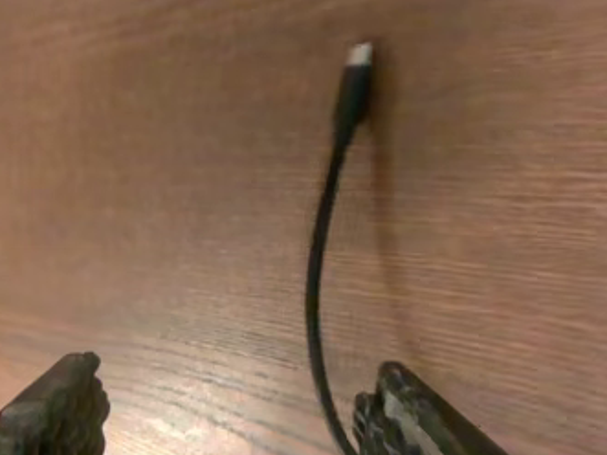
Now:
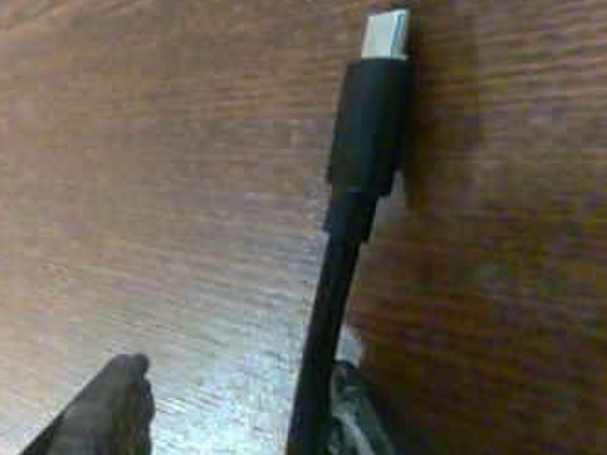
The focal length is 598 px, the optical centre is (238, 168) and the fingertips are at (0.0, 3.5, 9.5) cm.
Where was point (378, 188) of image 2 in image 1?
[359, 126]
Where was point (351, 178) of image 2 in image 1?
[346, 121]
